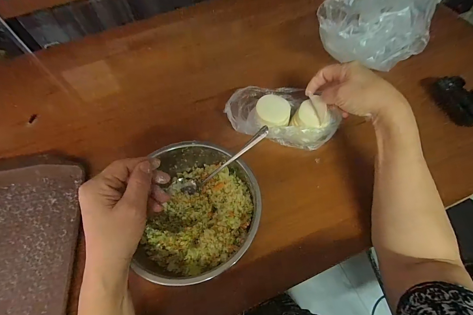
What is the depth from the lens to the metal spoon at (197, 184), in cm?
33.3
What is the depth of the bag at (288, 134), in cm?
42.6
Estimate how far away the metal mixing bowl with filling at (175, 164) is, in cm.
33.1
